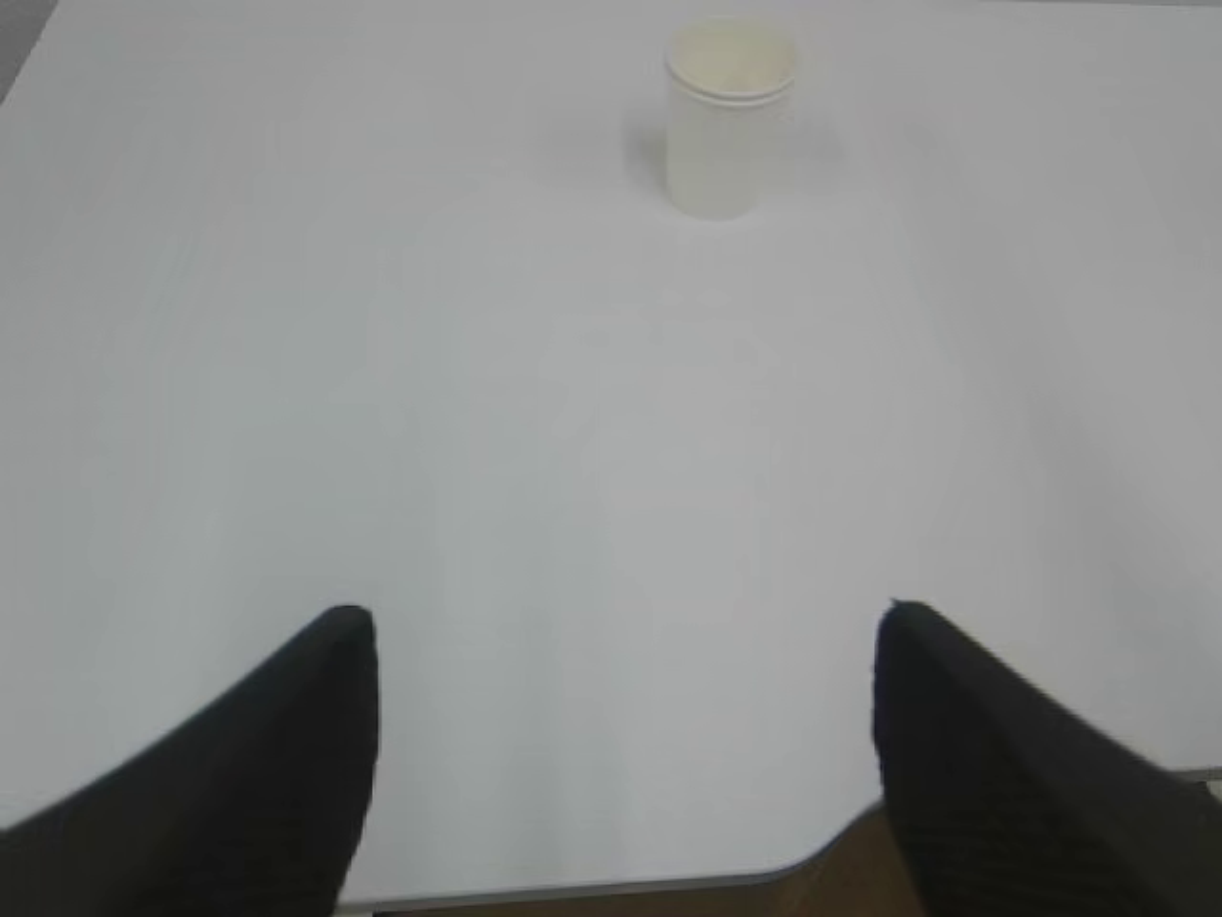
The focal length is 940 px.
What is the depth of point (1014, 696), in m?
0.092
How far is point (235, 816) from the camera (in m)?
0.079
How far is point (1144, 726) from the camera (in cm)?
36.6
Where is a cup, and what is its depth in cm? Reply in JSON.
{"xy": [732, 65], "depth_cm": 52.7}
